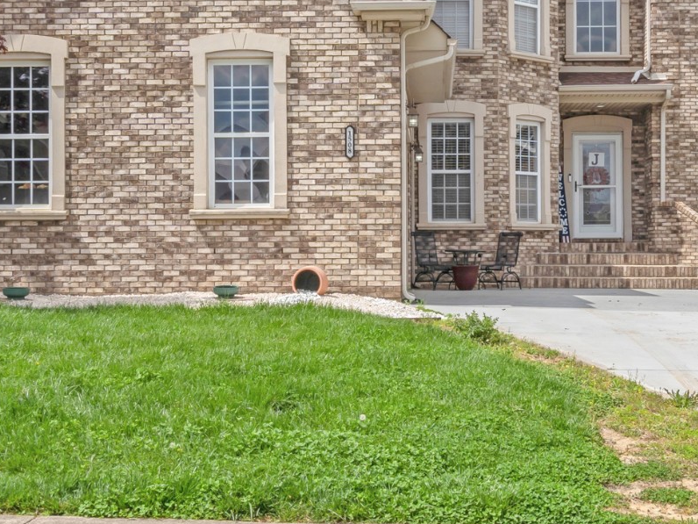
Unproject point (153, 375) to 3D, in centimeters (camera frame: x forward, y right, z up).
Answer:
(859, -147, -85)

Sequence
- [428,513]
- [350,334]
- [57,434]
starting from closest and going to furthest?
[428,513] < [57,434] < [350,334]

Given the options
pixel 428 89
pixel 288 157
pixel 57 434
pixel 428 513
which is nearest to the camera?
pixel 428 513

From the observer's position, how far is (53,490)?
6261mm

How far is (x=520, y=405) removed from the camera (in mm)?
8098

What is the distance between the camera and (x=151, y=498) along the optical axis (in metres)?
6.12

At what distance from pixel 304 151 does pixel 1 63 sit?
171 inches

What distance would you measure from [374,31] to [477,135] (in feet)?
18.7

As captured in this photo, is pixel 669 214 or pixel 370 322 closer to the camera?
pixel 370 322

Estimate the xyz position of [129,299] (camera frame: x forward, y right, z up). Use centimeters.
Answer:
(1441, -277, -47)

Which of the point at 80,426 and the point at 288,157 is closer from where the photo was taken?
the point at 80,426

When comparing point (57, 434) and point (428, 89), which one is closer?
point (57, 434)

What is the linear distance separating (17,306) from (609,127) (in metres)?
13.8

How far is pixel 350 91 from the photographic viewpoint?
15047 millimetres

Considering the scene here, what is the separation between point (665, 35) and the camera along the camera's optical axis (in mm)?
22061

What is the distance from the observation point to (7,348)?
384 inches

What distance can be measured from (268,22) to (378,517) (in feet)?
34.0

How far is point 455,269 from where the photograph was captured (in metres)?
19.3

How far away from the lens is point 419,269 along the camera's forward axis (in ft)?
64.6

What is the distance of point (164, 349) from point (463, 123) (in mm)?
11947

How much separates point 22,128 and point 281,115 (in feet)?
11.8

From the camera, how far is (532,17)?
21.0 metres

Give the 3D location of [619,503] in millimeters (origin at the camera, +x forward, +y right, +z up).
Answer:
(6208, 1507, -1337)
